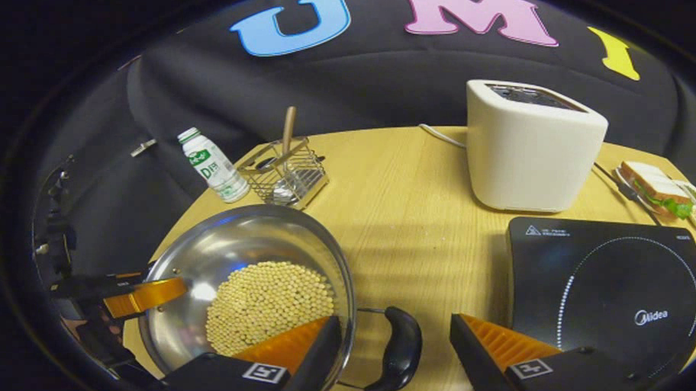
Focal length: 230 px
[INFO] distance camera to the spot at (437, 267): 20.3 cm.
[INFO] the white toaster at pixel (533, 145) depth: 15.4 cm.
[INFO] the spot at (434, 290) camera depth: 18.4 cm.
